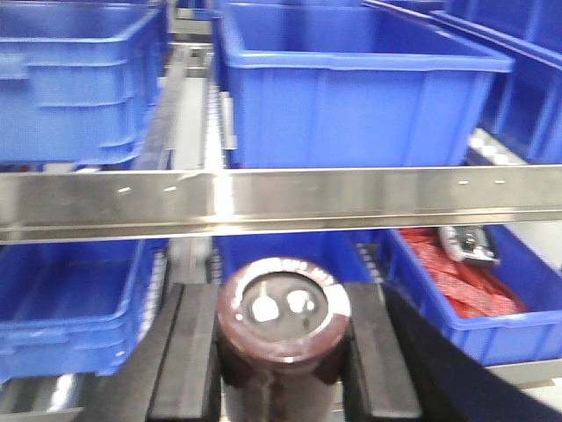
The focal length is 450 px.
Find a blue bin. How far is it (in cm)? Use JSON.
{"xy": [351, 98], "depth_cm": 56.2}
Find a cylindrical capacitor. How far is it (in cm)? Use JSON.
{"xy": [283, 321], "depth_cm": 9.1}
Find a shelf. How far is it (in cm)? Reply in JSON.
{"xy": [281, 200], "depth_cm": 56.3}
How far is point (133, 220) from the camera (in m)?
0.552
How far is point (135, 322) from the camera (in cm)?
92.6
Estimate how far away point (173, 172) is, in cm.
52.6
